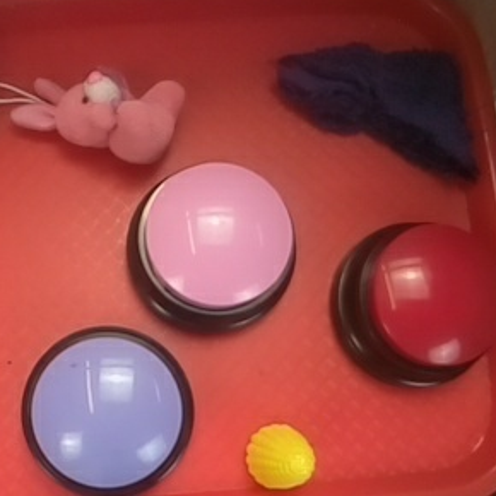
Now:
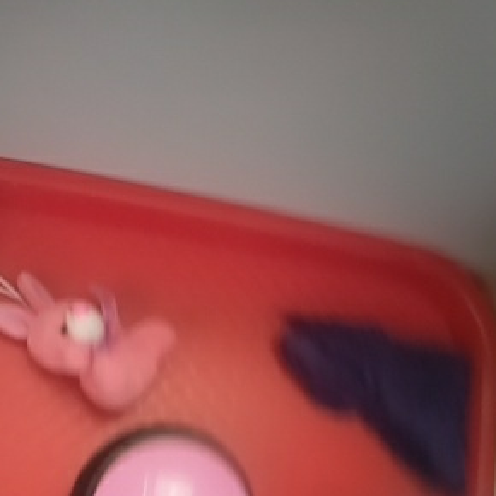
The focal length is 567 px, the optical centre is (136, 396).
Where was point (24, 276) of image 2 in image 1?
[39, 81]
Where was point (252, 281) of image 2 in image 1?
[239, 37]
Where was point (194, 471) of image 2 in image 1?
[228, 190]
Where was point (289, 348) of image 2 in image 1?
[287, 84]
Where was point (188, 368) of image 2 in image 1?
[202, 121]
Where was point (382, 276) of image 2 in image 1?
[353, 5]
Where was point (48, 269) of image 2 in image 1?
[58, 69]
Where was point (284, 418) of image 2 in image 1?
[298, 143]
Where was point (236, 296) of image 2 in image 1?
[229, 52]
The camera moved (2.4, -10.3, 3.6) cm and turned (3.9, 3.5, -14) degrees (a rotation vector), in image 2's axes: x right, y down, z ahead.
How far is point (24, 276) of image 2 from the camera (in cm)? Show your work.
Same point in image 1: (39, 81)
Lens distortion: too large to triangulate
Depth ≈ 27.1 cm
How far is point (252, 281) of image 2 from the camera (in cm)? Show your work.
Same point in image 1: (239, 37)
Lens distortion: too large to triangulate
Depth ≈ 28.6 cm
